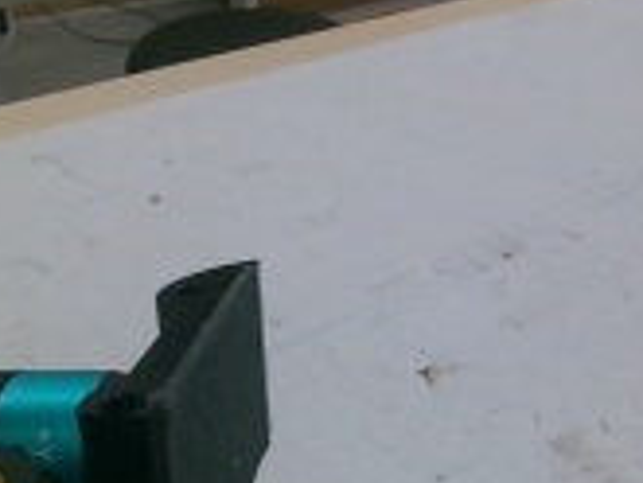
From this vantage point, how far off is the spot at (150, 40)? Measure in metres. 1.176 m.
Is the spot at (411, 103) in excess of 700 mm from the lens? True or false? False.
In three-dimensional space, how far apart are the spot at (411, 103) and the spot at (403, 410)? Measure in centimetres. 22.4 cm.
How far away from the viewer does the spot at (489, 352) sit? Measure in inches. 11.0 in.
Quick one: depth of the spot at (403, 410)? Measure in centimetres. 25.9 cm.
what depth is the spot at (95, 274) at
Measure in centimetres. 32.7 cm.
